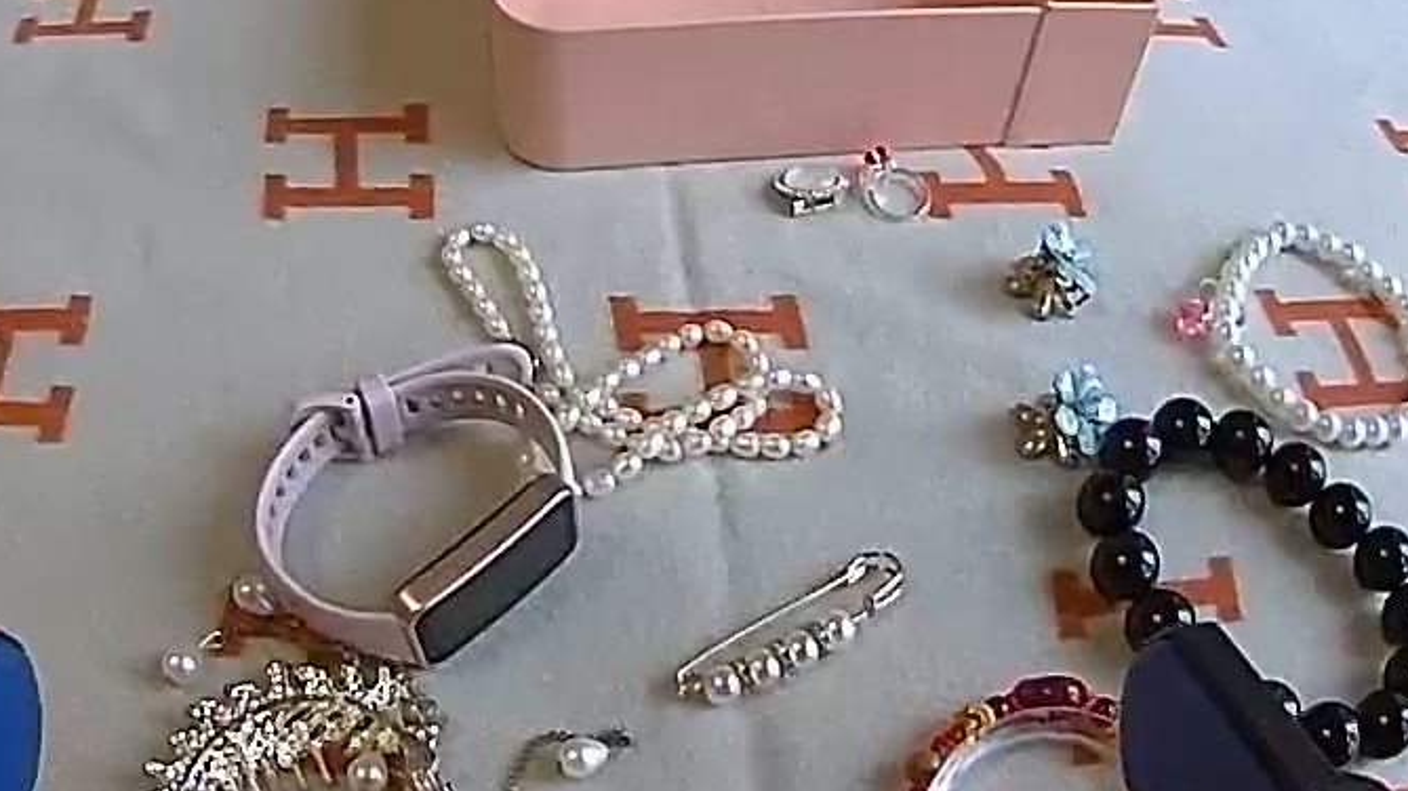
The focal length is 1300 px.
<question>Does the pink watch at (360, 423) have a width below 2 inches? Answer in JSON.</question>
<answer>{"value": false}</answer>
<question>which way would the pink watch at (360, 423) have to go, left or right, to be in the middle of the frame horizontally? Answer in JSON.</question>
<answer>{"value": "right"}</answer>
